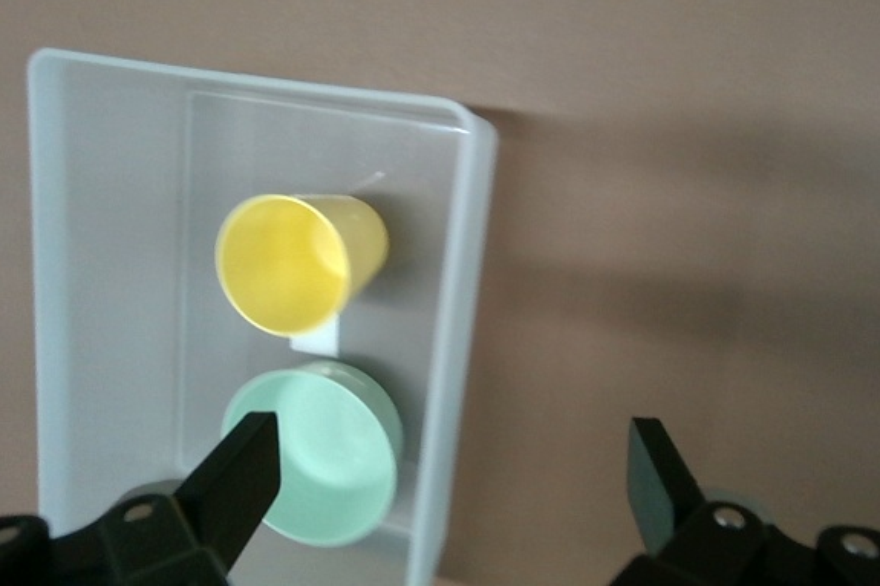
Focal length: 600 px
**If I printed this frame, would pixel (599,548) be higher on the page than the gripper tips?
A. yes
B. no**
B

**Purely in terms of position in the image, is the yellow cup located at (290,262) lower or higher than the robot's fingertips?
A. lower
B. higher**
B

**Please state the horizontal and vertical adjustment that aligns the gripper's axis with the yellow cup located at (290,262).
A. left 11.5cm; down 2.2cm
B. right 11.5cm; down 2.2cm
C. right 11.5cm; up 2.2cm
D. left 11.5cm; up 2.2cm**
D

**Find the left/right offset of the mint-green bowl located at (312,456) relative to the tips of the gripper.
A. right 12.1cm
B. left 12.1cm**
B

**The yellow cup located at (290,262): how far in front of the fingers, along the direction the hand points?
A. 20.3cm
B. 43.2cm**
A

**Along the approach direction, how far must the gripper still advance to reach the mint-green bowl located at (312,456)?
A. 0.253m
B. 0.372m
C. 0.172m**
A

